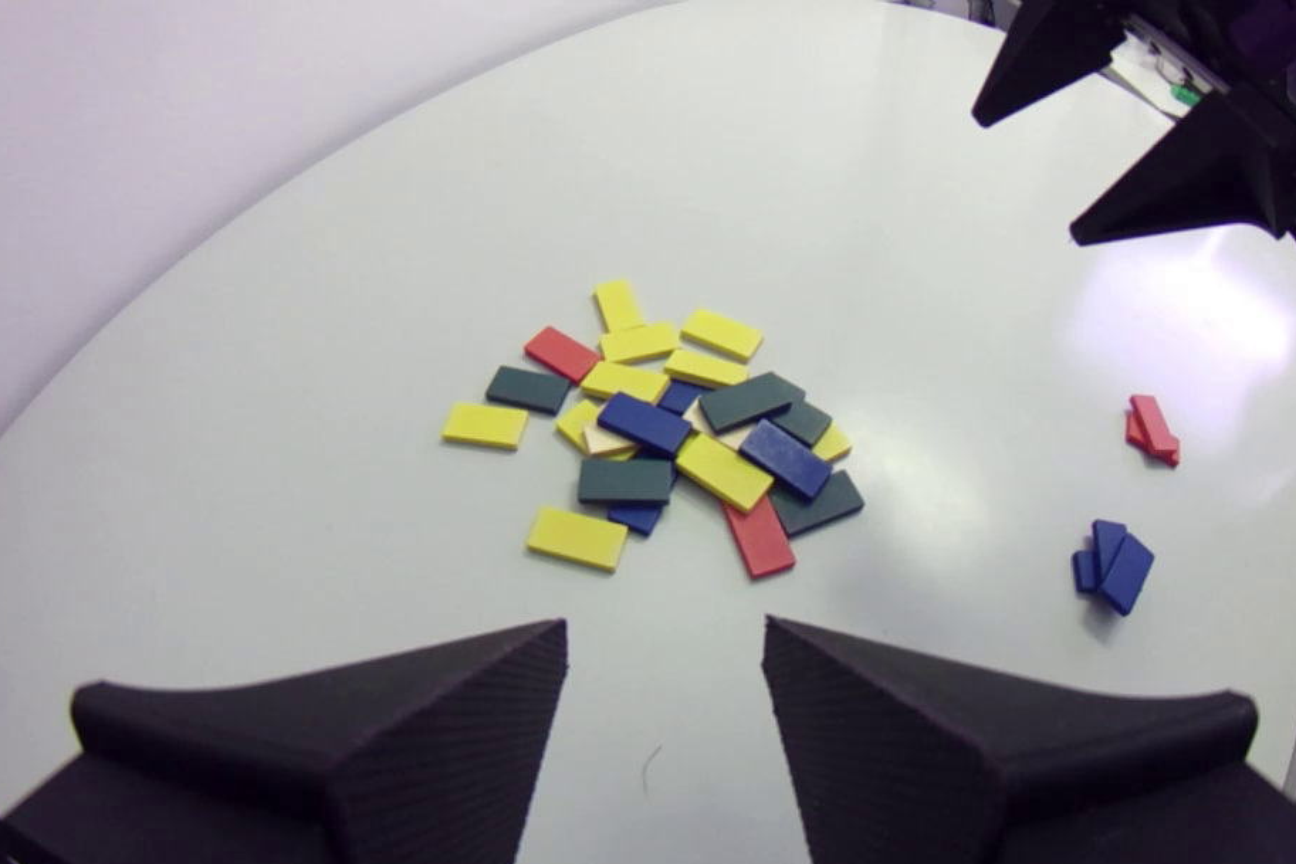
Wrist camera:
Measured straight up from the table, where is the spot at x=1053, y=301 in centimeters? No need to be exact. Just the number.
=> 0
